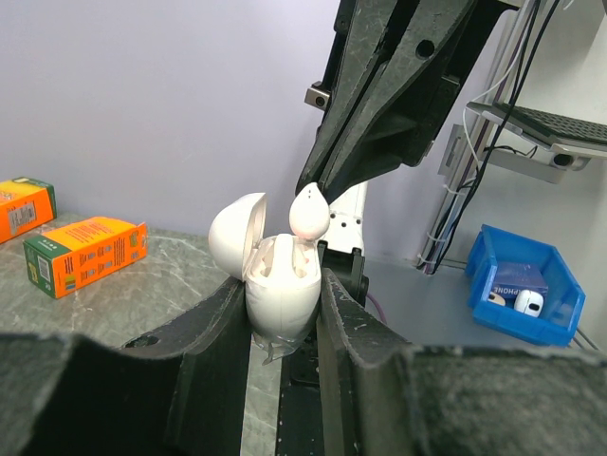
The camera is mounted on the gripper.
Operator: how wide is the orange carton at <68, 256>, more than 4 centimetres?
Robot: yes
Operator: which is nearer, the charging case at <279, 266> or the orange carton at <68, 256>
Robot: The charging case is nearer.
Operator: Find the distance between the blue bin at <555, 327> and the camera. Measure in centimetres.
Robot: It's roughly 61.7 centimetres from the lens.
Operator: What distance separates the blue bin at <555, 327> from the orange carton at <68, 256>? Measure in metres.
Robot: I'd say 0.769 metres.
